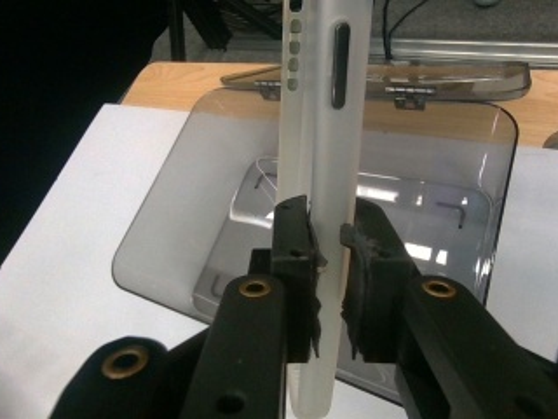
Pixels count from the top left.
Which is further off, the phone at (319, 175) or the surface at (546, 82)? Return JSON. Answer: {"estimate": "surface at (546, 82)"}
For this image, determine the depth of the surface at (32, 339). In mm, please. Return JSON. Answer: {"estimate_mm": 393}
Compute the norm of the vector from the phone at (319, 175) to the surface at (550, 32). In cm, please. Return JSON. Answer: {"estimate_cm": 133.2}
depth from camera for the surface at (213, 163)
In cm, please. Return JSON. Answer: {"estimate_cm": 33.6}
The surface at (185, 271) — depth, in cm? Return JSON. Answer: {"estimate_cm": 33.5}
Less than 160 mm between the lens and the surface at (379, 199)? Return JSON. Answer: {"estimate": false}
